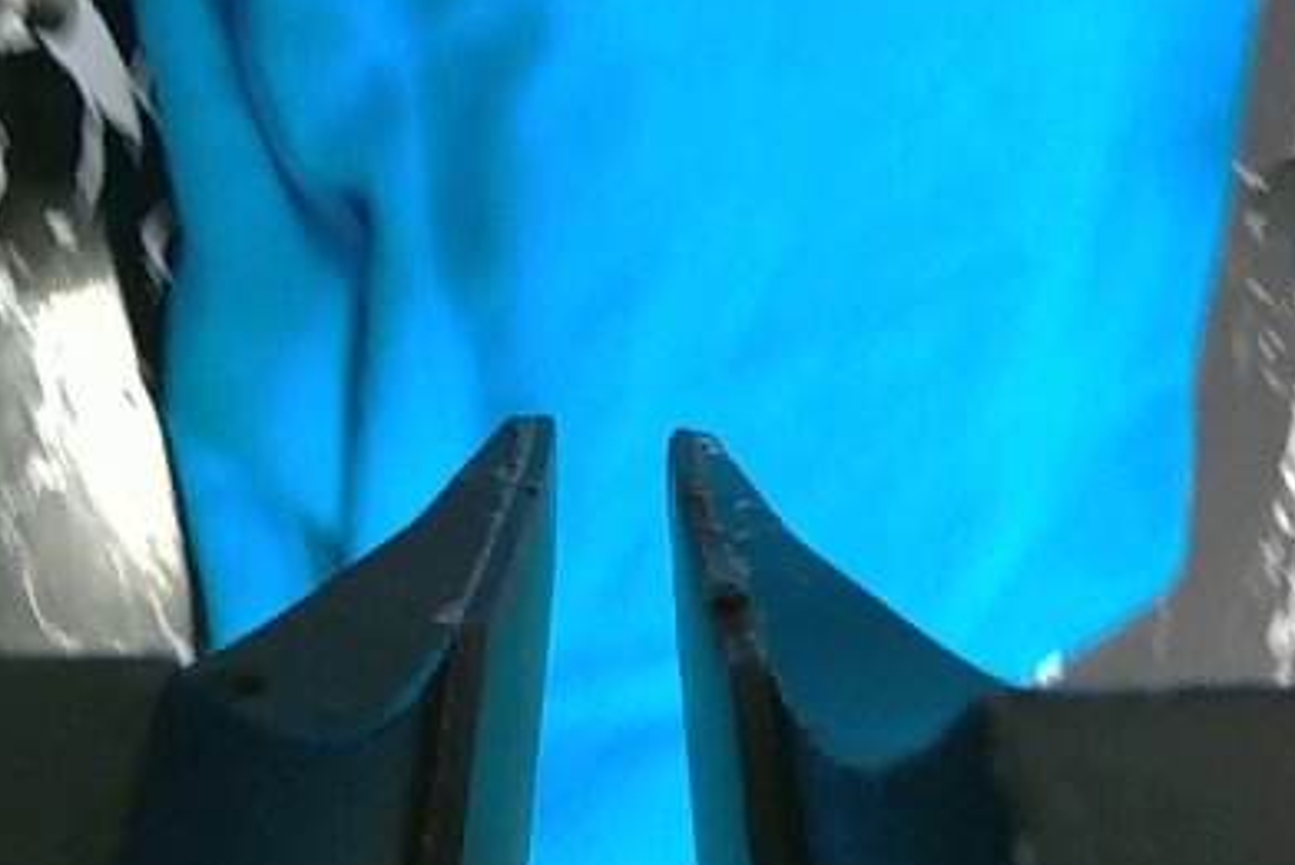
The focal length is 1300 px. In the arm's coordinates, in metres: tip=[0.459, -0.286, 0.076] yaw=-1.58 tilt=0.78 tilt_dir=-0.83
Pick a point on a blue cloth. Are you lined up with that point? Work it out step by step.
Blue cloth: pixel (760, 87)
Spot straight below the gripper: (470, 363)
Gap right in the image: about 0.046 m
Gap up in the image: about 0.032 m
Image right, in the arm's axes = (cos(yaw), sin(yaw)) = (cos(-1.58), sin(-1.58)) = (-0.009, -1.000)
Image up, in the arm's axes = (-sin(yaw), cos(yaw)) = (1.000, -0.009)
Move = gap right * image right + gap up * image up = 0.046 * (-0.009, -1.000) + 0.032 * (1.000, -0.009) = (0.032, -0.046) m
Target = tip + move = (0.459, -0.286) + (0.032, -0.046) = (0.491, -0.332) m
Length of the move = sqrt(0.032^2 + (-0.046)^2) = 0.056 m
Lined up (within 0.02 m)? 0.056 >= 0.02, so no
